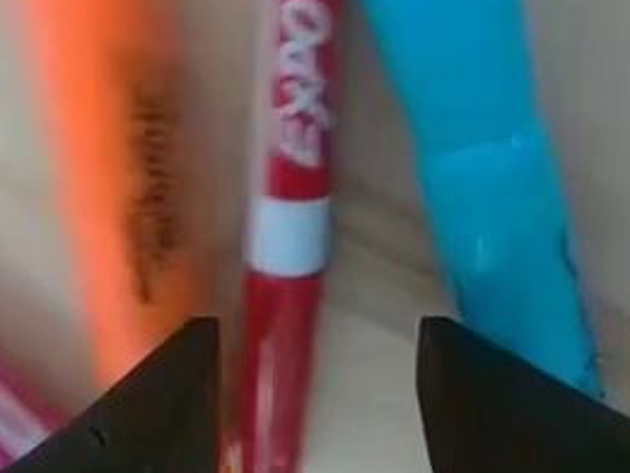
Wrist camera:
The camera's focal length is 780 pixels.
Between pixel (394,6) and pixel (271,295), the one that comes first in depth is pixel (394,6).
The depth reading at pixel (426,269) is 5 inches.
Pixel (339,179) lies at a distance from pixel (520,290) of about 1 inch.
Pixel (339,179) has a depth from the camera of 4 inches.
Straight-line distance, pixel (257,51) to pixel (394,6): 1 inch.
